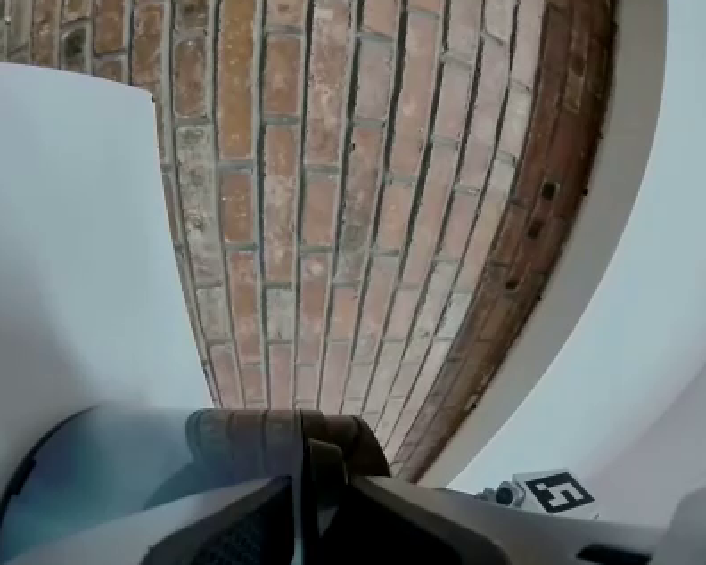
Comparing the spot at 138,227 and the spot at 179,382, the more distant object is the spot at 179,382.
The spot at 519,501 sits 6.8 in from the camera.
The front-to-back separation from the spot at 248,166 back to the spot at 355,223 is 2.7 in.
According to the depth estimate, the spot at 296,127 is 13.8 in from the camera.
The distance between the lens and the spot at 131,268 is 9.5 in.
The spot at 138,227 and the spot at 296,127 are 9.4 in apart.
